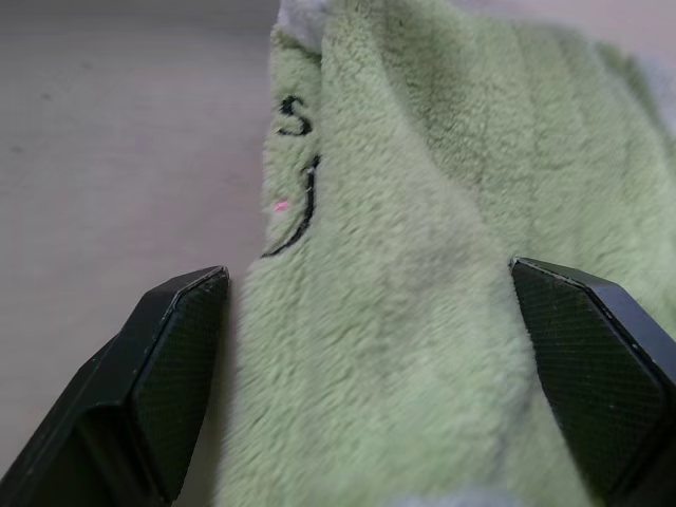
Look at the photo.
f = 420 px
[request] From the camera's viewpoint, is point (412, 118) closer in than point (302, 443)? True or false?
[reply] false
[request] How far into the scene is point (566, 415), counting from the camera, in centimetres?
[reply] Its depth is about 7.4 centimetres.
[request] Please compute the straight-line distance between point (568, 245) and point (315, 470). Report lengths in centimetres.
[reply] Just about 8.2 centimetres.
